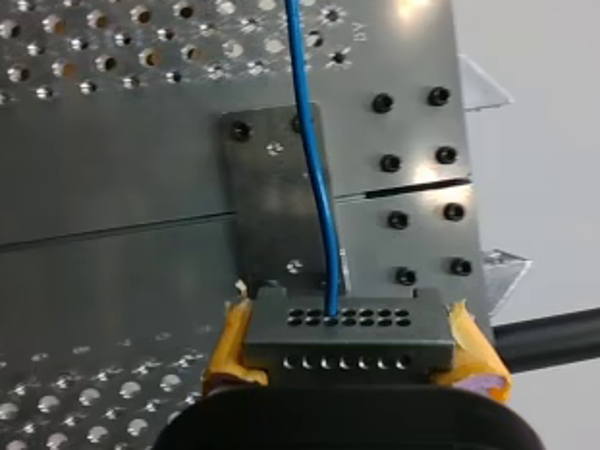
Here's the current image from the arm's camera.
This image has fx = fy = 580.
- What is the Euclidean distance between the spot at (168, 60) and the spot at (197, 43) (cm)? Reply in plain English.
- The spot at (197, 43) lies at a distance from the spot at (168, 60) of about 1.6 centimeters.
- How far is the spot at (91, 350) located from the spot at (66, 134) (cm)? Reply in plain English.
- Taking depth into account, the spot at (91, 350) and the spot at (66, 134) are 10.6 centimeters apart.
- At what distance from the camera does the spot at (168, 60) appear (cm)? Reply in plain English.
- The range from the camera to the spot at (168, 60) is 28.7 centimeters.
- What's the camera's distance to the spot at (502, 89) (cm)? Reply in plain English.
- Looking through the camera, the spot at (502, 89) is about 31.7 centimeters away.
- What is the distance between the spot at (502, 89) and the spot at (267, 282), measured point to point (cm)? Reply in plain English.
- The direct distance between the spot at (502, 89) and the spot at (267, 282) works out to 16.7 centimeters.
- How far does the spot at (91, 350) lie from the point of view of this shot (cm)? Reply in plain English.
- From the viewpoint of this photo, the spot at (91, 350) is 29.6 centimeters away.
